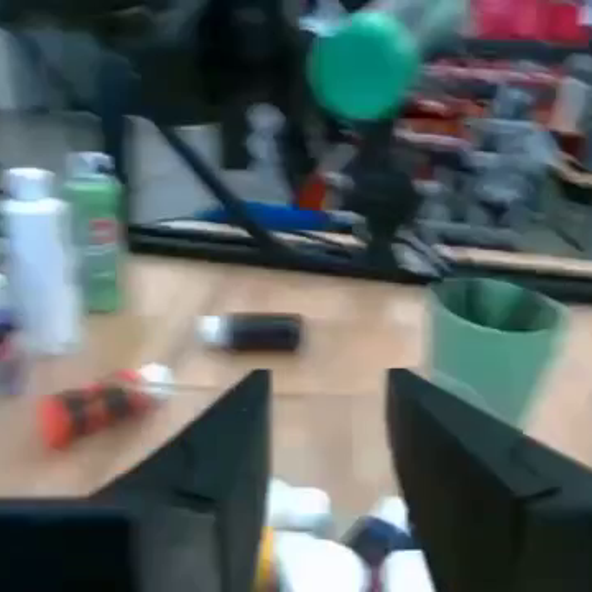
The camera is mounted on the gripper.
Relative to the gripper, the tall white bottle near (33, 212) is on the left.
Lining my fingers up with the green cup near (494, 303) takes a sideways move of 0.142 m right.
Looking down the gripper's axis, the fingertips are behind the tall white bottle by 0.344 m.
